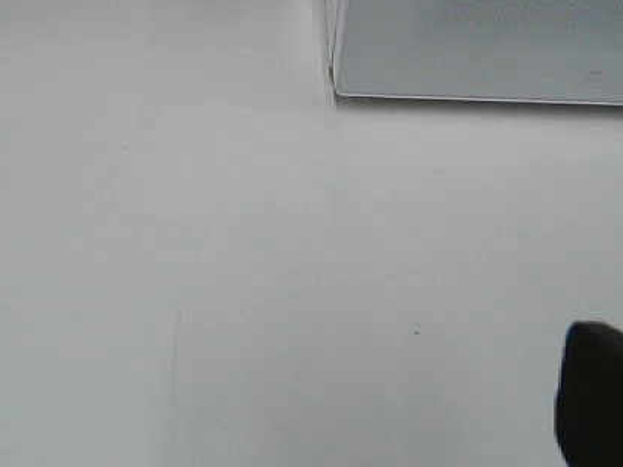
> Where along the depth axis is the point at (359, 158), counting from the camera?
Approximately 0.516 m
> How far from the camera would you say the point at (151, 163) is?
Approximately 0.499 m
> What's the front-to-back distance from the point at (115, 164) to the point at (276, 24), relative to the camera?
Approximately 0.113 m
